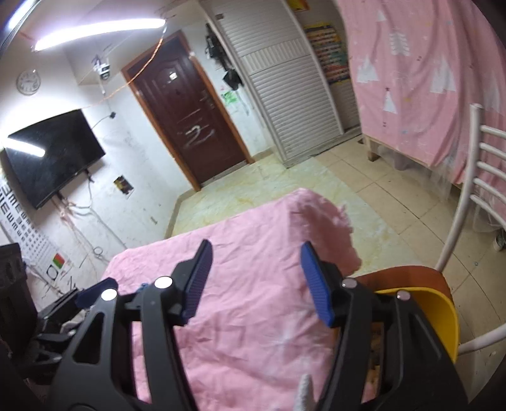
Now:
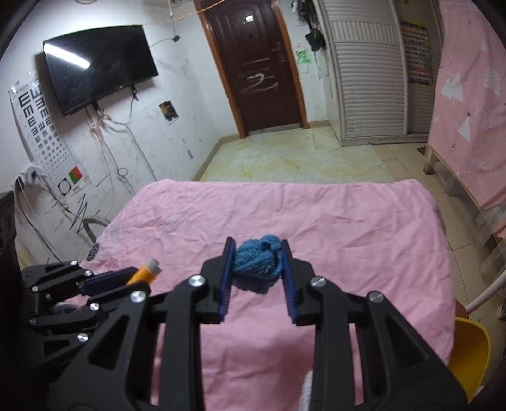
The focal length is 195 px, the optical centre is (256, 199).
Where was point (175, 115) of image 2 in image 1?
[131, 188]
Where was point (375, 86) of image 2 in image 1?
[298, 101]
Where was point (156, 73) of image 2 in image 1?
[103, 153]
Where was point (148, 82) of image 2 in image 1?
[99, 163]
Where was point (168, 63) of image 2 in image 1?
[112, 139]
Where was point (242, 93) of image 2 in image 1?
[185, 149]
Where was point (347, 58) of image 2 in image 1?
[265, 86]
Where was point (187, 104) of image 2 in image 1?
[138, 174]
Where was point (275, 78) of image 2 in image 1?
[210, 126]
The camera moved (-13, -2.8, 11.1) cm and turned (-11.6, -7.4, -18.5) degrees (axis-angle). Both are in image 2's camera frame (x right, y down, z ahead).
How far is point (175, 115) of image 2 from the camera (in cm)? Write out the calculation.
Match in image 1: (131, 188)
Lens distortion: too large to triangulate
Depth by eye ≈ 165.1 cm
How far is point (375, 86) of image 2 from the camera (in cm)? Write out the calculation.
Match in image 1: (298, 101)
Lens distortion: too large to triangulate
Depth by eye ≈ 129.3 cm
